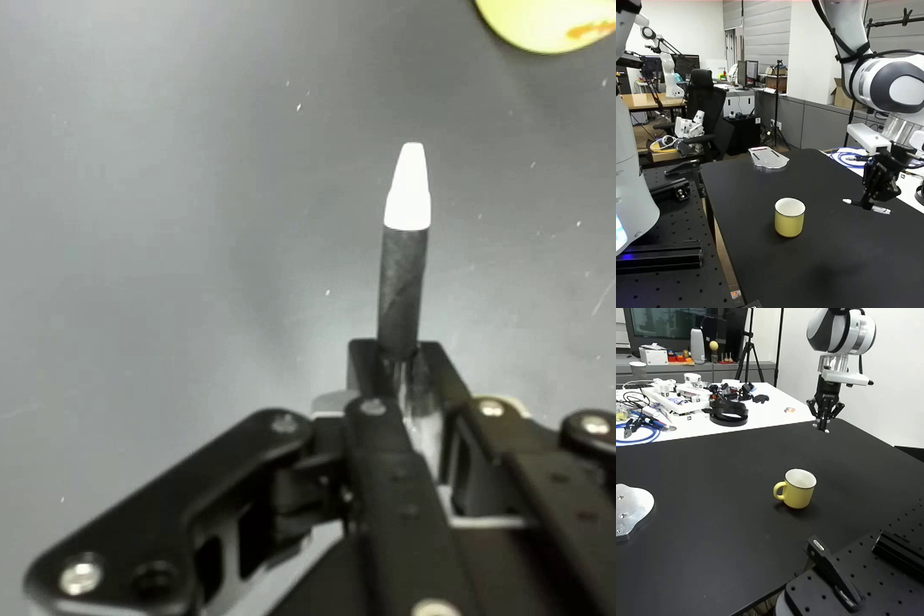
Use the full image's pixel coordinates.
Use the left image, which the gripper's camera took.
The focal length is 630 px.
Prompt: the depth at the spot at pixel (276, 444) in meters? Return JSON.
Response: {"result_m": 0.113}

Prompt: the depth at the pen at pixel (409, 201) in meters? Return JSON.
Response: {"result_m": 0.161}

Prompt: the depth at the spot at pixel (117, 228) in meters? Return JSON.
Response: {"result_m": 0.323}

